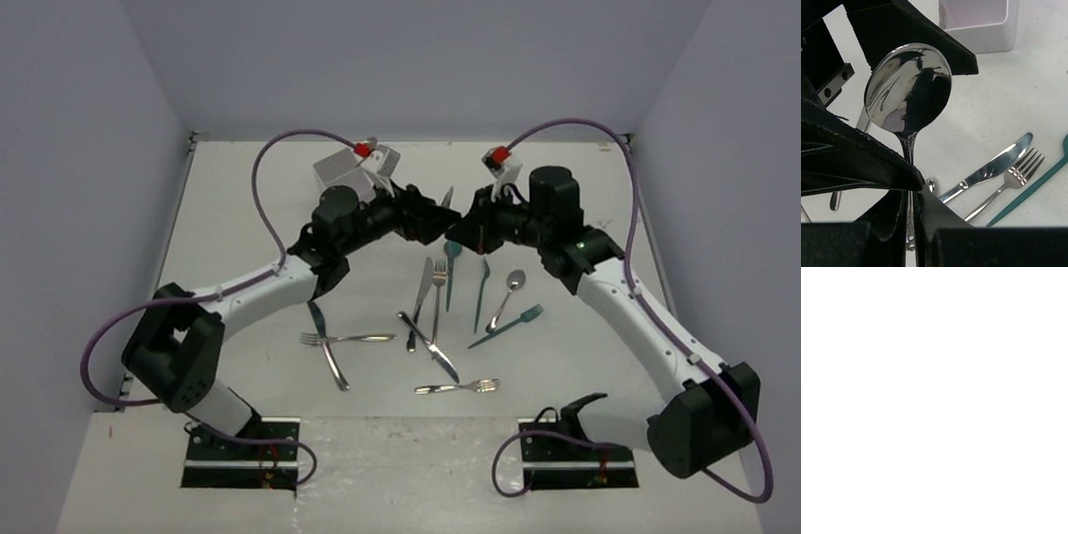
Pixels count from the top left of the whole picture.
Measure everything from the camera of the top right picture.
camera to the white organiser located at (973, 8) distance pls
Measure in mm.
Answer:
Approximately 381 mm.
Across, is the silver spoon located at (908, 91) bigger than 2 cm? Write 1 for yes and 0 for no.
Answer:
1
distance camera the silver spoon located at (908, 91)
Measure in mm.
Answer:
130 mm.
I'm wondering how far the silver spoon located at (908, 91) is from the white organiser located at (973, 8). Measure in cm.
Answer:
Around 31 cm.
